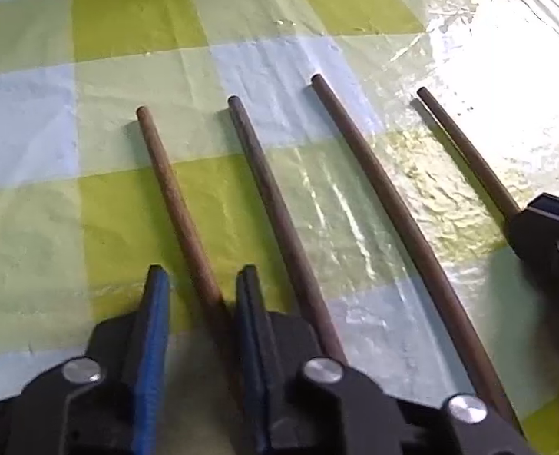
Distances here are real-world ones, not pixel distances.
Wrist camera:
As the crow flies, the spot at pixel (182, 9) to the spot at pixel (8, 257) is 13.5 centimetres.
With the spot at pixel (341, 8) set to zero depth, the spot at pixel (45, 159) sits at -6.9 centimetres.
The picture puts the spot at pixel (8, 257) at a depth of 12.6 centimetres.
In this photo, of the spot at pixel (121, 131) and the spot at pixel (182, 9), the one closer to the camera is the spot at pixel (121, 131).
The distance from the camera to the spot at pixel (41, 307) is 12.2 centimetres.
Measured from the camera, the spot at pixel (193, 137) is 16.0 centimetres away.
